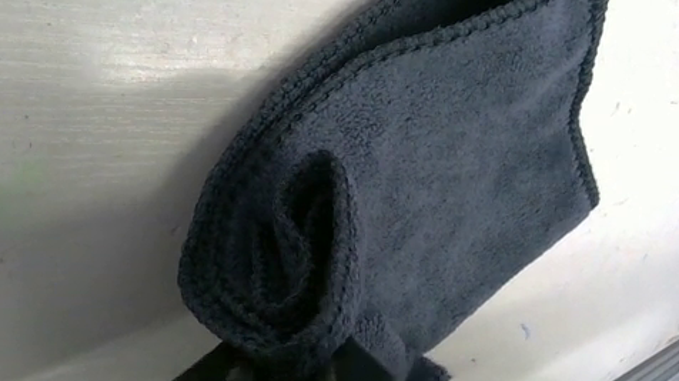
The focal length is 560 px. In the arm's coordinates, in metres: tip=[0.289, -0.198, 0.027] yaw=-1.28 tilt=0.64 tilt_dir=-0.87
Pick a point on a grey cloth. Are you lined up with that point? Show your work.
Grey cloth: pixel (412, 166)
Where the gripper would land if lowered vertically: (264, 265)
Offset right in the image ≈ 0.043 m
Offset up in the image ≈ 0.026 m
Image right, in the arm's axes = (cos(yaw), sin(yaw)) = (cos(-1.28), sin(-1.28)) = (0.287, -0.958)
Image up, in the arm's axes = (-sin(yaw), cos(yaw)) = (0.958, 0.287)
Move = offset right × image right + offset up × image up = 0.043 × (0.287, -0.958) + 0.026 × (0.958, 0.287) = (0.037, -0.034) m
New position = tip + move = (0.289, -0.198) + (0.037, -0.034) = (0.326, -0.232) m
Distance to move = √(0.037² + (-0.034)²) = 0.050 m
Lined up (within 0.02 m)? 0.050 ≥ 0.02, so no
